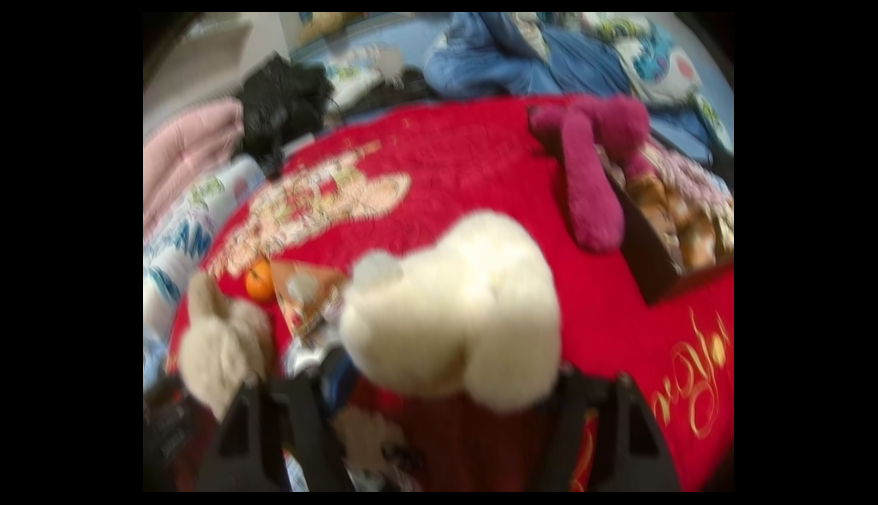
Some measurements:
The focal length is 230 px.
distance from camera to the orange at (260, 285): 14.3 cm
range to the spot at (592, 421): 6.9 cm
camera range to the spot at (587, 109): 13.9 cm
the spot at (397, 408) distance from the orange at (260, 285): 14.4 cm
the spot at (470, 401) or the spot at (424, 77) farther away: The spot at (424, 77)
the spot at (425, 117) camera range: 42.7 cm
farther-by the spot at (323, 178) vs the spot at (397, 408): 21.8 cm
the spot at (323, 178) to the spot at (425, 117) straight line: 26.7 cm
